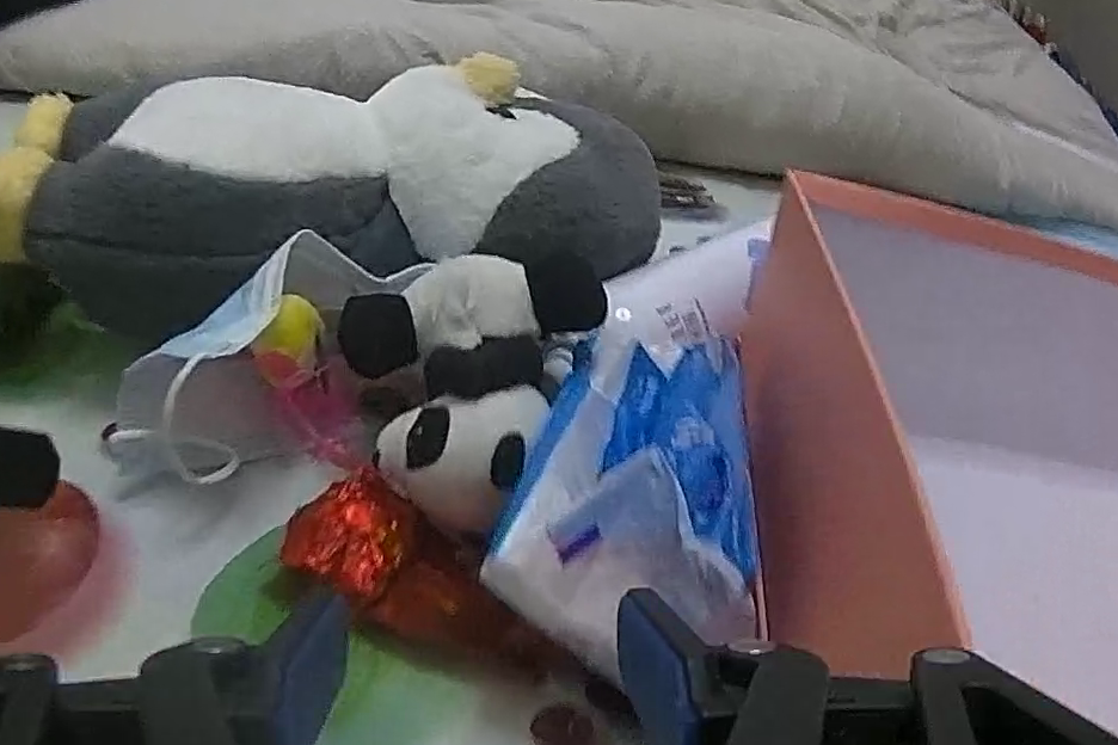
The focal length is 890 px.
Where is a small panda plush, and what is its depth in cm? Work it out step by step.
Position in the image: (477, 322)
Endpoints: (342, 352), (606, 299)
Size in pixels = sqrt((606 - 342)**2 + (352 - 299)**2) = 269 px
Real size ~ 10.0 cm
Distance = focal length * real size / size in pixels = 890 * 10.0 / 269 = 33.1 cm
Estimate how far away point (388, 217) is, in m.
0.374
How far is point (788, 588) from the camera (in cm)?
25.4
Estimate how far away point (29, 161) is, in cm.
32.6
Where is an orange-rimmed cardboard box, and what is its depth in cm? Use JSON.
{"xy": [1020, 447], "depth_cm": 39.9}
